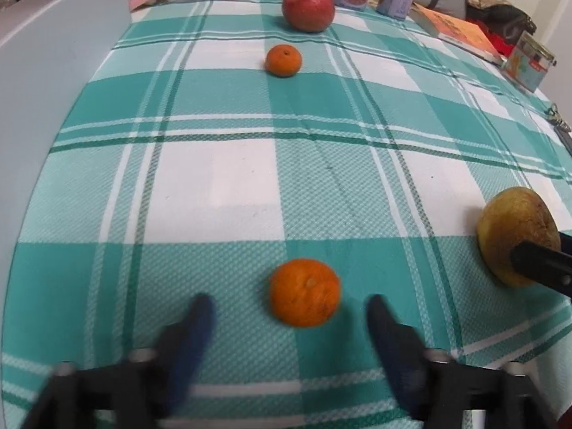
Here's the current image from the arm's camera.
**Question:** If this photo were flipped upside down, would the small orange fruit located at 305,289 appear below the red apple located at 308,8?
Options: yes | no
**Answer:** no

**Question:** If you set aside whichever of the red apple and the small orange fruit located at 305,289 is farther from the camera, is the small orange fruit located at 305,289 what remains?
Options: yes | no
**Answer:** yes

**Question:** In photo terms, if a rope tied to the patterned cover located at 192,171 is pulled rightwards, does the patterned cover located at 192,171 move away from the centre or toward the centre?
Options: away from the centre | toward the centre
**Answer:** toward the centre

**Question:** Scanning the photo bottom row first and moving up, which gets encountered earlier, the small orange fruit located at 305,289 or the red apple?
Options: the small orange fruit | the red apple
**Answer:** the small orange fruit

